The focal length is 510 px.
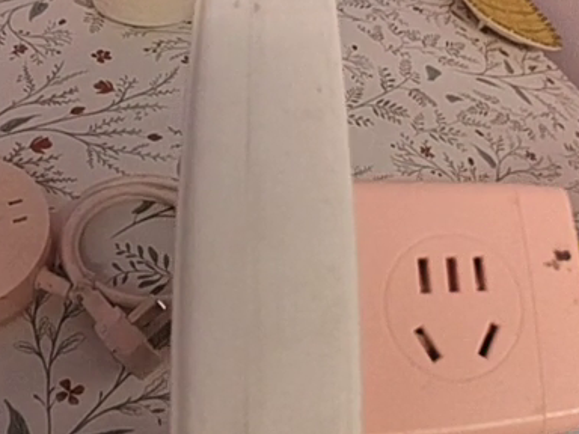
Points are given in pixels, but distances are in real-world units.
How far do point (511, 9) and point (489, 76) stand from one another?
0.718 feet

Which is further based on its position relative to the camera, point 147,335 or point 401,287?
point 147,335

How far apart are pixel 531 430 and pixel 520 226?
44 mm

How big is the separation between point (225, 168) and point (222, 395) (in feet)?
0.12

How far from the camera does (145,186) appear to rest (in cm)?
31.8

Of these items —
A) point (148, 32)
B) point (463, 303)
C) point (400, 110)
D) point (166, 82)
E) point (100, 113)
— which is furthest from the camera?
point (400, 110)

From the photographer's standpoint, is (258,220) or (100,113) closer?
(258,220)

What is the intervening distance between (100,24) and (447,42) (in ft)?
1.28

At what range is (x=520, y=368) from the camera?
9.6 centimetres

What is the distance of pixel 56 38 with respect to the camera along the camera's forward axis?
0.39 m

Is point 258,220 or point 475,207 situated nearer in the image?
point 258,220

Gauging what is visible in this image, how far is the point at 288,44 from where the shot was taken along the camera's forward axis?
0.09 metres

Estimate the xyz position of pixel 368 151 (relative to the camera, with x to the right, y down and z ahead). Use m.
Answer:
(0.063, -0.052, 0.406)

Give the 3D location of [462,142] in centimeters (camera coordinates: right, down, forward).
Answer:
(16.0, -6.9, 45.5)

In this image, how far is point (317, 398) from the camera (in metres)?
0.07

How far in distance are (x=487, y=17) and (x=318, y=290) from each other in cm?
62.2

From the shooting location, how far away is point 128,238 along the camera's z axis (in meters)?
0.30

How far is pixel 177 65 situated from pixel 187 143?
0.35m

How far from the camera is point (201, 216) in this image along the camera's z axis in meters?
0.08

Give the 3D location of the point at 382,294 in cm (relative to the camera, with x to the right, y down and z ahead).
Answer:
(1.8, 1.5, 10.0)

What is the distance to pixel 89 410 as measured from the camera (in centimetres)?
23.2

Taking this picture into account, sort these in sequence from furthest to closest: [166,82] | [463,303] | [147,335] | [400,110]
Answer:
[400,110] → [166,82] → [147,335] → [463,303]

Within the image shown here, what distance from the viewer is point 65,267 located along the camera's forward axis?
0.829 ft
